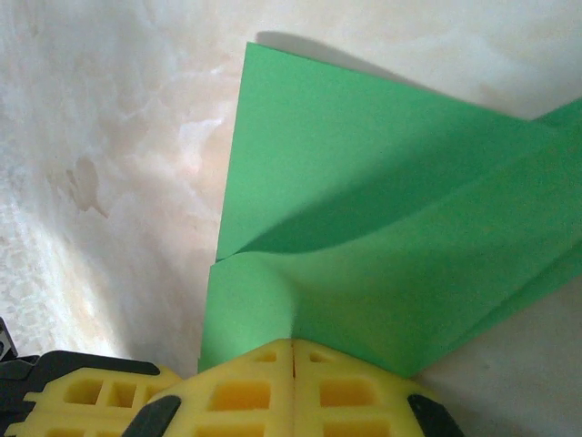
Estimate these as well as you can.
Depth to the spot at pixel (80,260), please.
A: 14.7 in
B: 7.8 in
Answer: B
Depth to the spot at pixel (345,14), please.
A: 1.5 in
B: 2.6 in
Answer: B
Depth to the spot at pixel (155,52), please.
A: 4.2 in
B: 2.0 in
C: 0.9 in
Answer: A
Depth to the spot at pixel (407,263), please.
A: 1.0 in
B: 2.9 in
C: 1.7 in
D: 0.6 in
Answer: B
